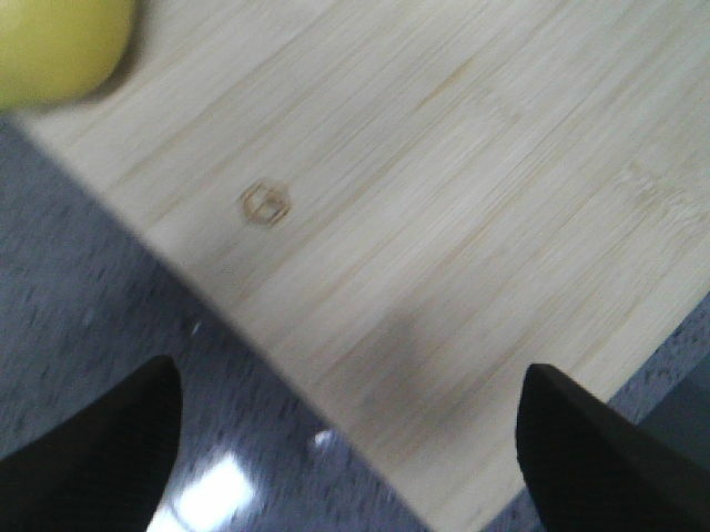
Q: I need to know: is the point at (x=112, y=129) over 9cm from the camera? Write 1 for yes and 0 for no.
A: 1
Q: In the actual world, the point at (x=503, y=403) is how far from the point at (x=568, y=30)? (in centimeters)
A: ~14.8cm
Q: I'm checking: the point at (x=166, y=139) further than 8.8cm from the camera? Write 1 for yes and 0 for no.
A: 1
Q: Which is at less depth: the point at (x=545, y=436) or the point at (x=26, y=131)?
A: The point at (x=545, y=436)
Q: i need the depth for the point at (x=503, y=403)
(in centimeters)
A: ~19.6cm
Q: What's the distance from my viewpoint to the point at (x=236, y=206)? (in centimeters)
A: ~19.2cm
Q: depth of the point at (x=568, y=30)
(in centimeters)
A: ~22.0cm
